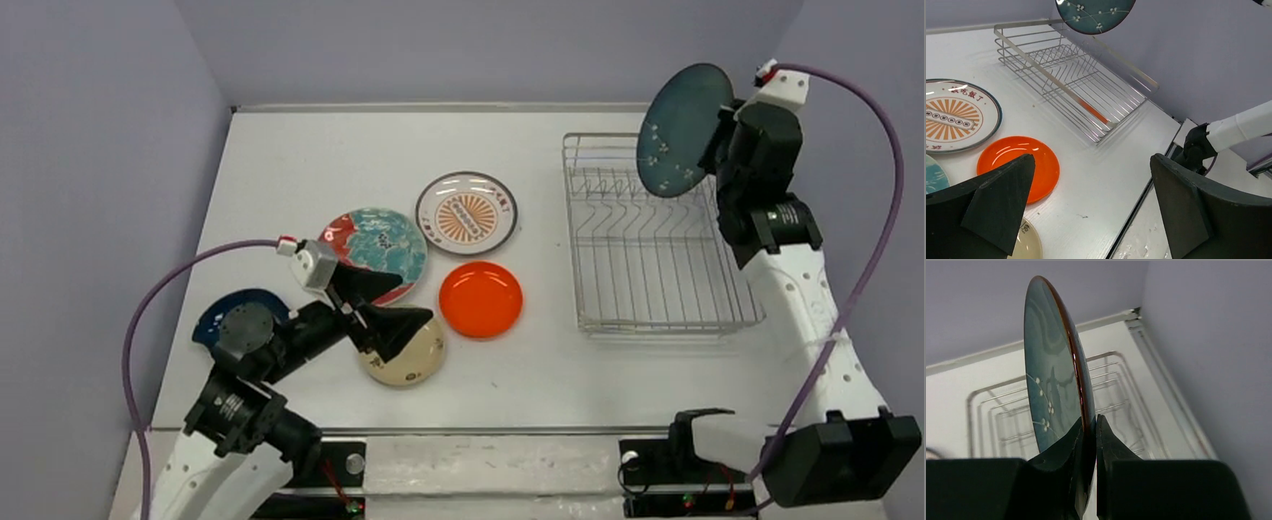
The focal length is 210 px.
Operator: Which way should the end effector shift to line up with the sunburst plate near (953, 116), left or right?
Robot: left
Operator: Is the sunburst plate near (953, 116) still farther away than 0.1 metres along the line the tool tip is pointing? Reply YES or NO.
Robot: YES
